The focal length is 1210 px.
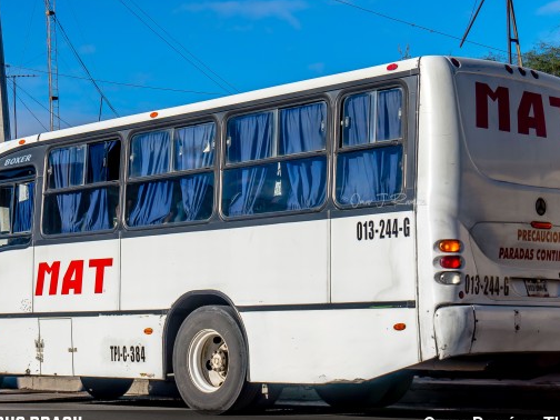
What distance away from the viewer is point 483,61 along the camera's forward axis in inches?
423

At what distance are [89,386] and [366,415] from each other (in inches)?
183

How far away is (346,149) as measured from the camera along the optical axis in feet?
35.7

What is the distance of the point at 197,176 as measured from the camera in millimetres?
12308

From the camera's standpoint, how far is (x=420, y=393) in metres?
14.4

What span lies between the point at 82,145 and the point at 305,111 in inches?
139

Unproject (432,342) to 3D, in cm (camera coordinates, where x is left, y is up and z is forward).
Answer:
(-125, -109, 990)

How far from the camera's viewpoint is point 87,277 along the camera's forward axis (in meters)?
13.4

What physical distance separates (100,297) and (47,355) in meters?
1.14

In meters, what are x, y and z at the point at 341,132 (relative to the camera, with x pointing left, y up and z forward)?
(-0.56, 0.70, 10.98)

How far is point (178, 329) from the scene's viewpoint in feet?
40.8

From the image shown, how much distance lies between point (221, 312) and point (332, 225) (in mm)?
1658

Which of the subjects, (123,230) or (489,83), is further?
(123,230)

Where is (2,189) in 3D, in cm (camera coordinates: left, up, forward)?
(345, 26, 1499)

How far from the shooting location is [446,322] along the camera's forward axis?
9.83m

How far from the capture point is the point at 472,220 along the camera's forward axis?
33.5 feet

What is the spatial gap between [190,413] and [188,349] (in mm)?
799

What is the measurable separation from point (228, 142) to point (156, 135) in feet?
3.89

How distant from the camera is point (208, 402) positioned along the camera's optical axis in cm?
1190

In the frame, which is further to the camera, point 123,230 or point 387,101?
point 123,230

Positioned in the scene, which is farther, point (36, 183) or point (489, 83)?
point (36, 183)
